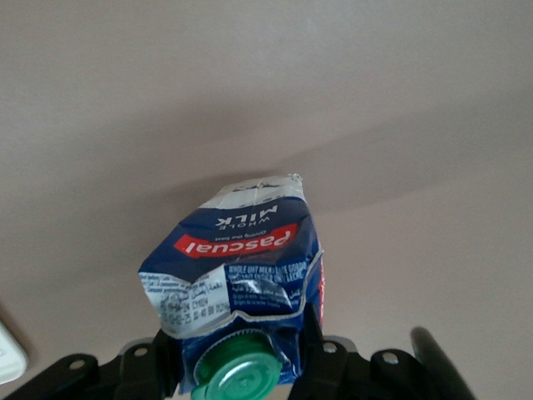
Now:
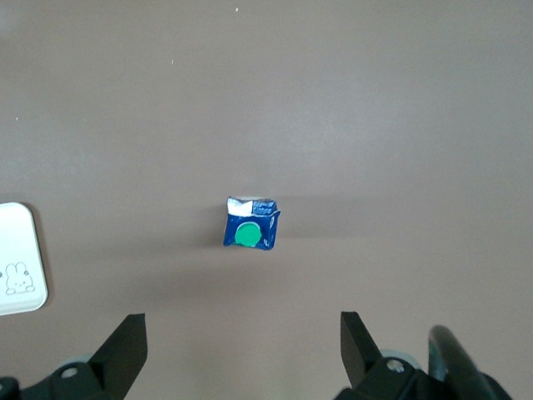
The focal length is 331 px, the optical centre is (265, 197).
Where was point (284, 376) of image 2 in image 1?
hidden
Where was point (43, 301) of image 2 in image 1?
[25, 364]
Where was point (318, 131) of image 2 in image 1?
[414, 22]
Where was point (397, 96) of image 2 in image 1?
out of view
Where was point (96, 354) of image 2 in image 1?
on the gripper
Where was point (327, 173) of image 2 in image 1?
[432, 100]
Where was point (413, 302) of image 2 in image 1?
out of view
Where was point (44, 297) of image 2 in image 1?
[23, 360]
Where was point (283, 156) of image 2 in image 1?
[352, 82]
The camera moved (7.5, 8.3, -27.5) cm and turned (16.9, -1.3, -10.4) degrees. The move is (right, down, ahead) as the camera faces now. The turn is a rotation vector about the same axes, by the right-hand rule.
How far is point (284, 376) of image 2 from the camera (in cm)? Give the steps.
Match in image 1: hidden, so can't triangulate
Estimated depth ~ 66.3 cm
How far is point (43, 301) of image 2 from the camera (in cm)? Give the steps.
Match in image 1: (25, 364)
Lens distortion: small
Corrected for the turn = (25, 364) rotated by (-16.9, 1.3, 10.4) degrees = (-51, 447)
Disparity in y = 447 - 301 = 146 px
Pixels from centre = 447 - 197 = 250 px
Depth = (focal length * move down - pixels from centre * move ahead) / disparity = (331 * 8.3 - 250 * (-27.5)) / 146 = (2747.3 - (-6875)) / 146 = 9622.3 / 146 = 65.9 cm
